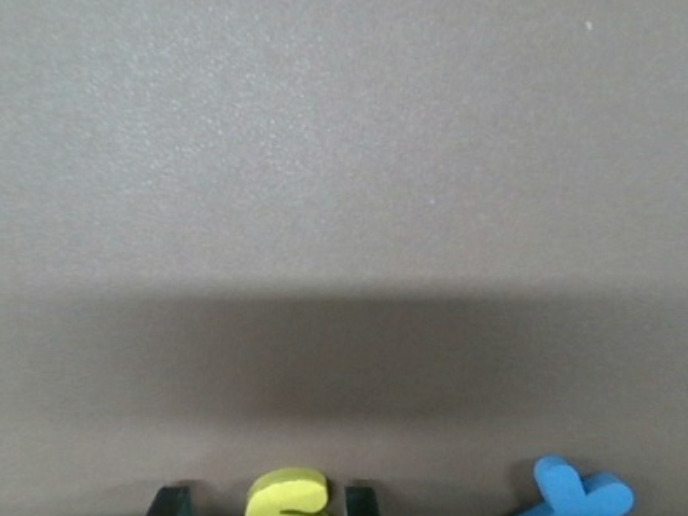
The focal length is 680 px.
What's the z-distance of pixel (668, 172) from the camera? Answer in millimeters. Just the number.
163
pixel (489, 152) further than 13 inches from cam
no
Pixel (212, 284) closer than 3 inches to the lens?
no
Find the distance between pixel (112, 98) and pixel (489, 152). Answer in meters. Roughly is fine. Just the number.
0.09
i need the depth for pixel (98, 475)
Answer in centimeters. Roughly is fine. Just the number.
16
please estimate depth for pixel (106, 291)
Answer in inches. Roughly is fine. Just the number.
6
